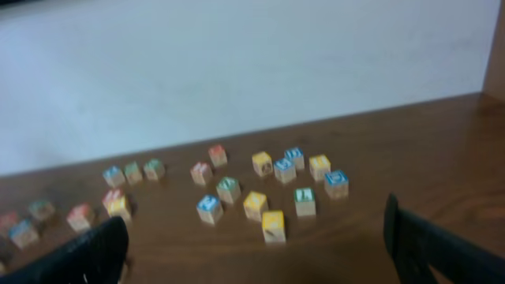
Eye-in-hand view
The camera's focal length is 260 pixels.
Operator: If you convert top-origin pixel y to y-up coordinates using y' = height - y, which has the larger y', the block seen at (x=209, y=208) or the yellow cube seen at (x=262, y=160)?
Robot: the yellow cube
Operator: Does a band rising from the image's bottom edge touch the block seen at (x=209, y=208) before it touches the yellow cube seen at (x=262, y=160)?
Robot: yes
